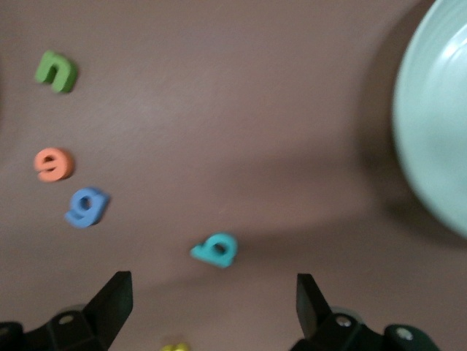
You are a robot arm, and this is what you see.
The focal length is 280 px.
Q1. If the gripper were to line up with the green plate at pixel (x=430, y=94), would it shift left or right?
A1. Right

Q2. Vertically, in the tool's frame, how far is it from the tool tip's line to the green plate at pixel (x=430, y=94)? Report lengths in cm.
A2. Up: 11.2 centimetres

Q3. From the fingertips, how far forward (along the gripper axis) is the green plate at pixel (x=430, y=94)? Report lengths in cm.
A3. 4.2 centimetres

